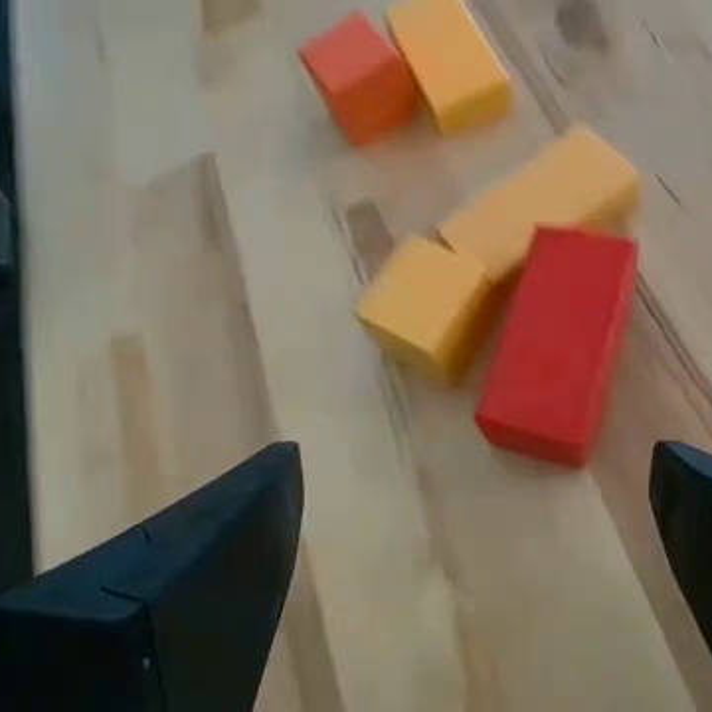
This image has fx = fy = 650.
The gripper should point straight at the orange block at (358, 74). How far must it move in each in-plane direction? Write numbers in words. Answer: Three centimetres left, seven centimetres up
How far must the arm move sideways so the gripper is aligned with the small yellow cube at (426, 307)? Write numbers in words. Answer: One centimetre left
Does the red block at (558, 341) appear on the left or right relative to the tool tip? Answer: Right
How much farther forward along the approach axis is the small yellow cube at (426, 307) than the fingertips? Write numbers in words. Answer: Eight centimetres
